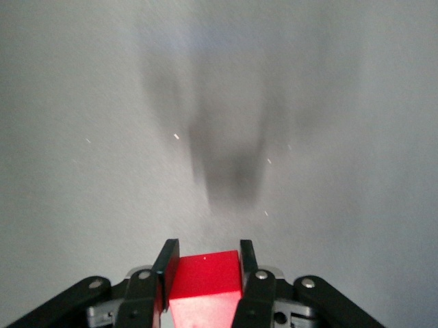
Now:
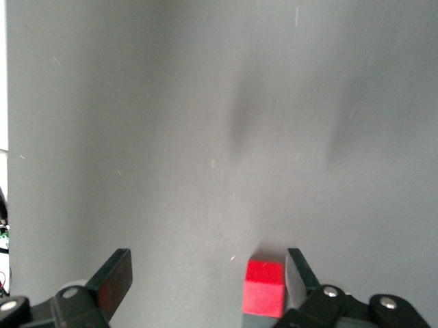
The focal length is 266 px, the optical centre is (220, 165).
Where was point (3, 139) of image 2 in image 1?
out of view
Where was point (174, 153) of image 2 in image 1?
hidden
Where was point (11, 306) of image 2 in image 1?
on the gripper
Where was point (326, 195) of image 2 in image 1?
hidden
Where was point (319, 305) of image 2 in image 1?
on the gripper
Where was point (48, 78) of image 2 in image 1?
out of view
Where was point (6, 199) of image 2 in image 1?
out of view
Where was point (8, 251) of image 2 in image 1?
out of view
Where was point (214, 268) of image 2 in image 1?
out of view
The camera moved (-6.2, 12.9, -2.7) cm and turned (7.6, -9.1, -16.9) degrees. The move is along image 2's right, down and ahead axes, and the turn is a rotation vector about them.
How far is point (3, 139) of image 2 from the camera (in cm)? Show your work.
In image 1: out of view, so can't triangulate
Depth by eye ≈ 30.9 cm
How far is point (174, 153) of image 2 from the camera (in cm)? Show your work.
In image 1: hidden, so can't triangulate
Depth by eye ≈ 26.8 cm
